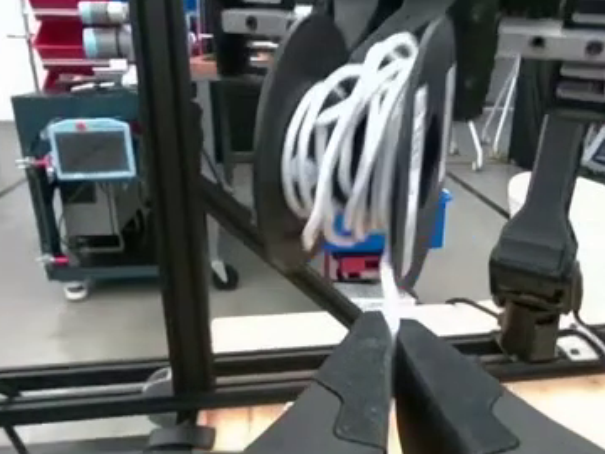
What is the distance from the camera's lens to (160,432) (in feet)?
1.626

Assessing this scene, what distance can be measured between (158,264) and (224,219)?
7.2 cm

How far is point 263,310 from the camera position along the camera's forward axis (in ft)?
7.397

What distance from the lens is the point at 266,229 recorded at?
141mm

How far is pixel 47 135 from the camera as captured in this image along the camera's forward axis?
210.7cm

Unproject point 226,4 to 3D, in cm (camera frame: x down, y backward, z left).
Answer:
(-9.7, -24.3, 3.3)

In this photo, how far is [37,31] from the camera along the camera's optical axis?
3542 millimetres

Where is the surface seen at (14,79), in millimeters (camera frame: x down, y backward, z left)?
(-1269, -4916, 2487)

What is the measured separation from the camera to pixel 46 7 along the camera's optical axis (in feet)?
11.771

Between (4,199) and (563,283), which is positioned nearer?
(563,283)

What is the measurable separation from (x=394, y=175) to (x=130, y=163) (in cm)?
219.0

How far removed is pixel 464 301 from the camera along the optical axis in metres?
0.717

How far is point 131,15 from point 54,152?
1.907 metres

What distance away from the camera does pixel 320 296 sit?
507 millimetres

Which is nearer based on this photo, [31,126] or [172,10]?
[172,10]

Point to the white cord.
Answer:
(385, 298)

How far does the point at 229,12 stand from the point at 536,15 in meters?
0.125

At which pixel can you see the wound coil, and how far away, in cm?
(355,142), 12.3 cm

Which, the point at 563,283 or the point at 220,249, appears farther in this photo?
the point at 220,249
